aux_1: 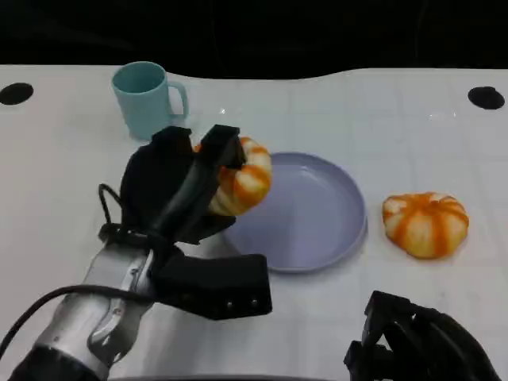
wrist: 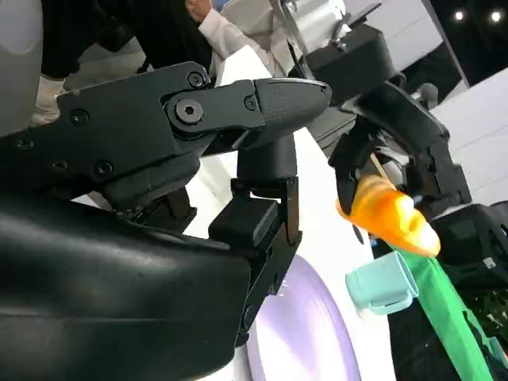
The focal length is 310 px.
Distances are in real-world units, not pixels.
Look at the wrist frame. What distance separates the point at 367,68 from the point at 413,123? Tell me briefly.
Looks like 64 millimeters.

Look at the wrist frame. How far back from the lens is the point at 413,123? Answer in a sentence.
I'd say 259 millimeters.

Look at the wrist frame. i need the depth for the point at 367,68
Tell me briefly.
Roughly 235 millimeters.

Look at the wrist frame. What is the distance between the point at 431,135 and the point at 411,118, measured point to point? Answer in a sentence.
The distance is about 23 millimeters.

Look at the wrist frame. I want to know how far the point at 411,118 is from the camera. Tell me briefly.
259 millimeters from the camera.

